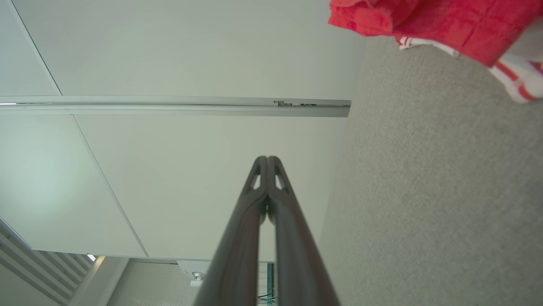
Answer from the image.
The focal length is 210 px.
Which one's further back, the spot at (493, 262) or the spot at (77, 97)?
Answer: The farther one is the spot at (77, 97).
Which one's further back, the spot at (467, 232) or the spot at (368, 165)?
Answer: The farther one is the spot at (368, 165).
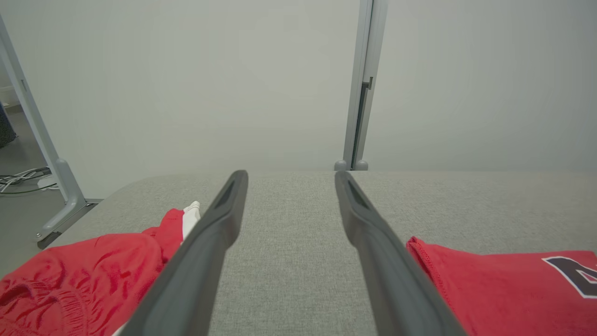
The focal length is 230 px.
Which one's further back, the spot at (117, 260) or the spot at (155, 27)?
Answer: The farther one is the spot at (155, 27).
Which one's further back, the spot at (415, 210) or the spot at (264, 44)?
Answer: The farther one is the spot at (264, 44).
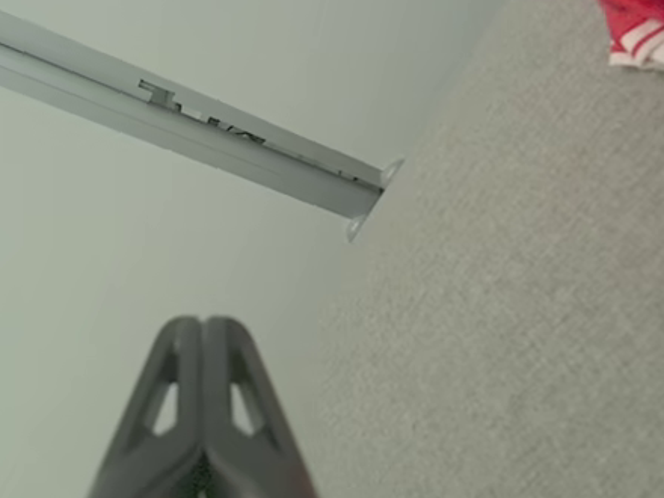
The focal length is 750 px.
Which one's further back, the spot at (568, 491) or the spot at (365, 36)?
Answer: The farther one is the spot at (365, 36).
Which one's further back, the spot at (53, 352) or the spot at (405, 438)?
Answer: The farther one is the spot at (53, 352).
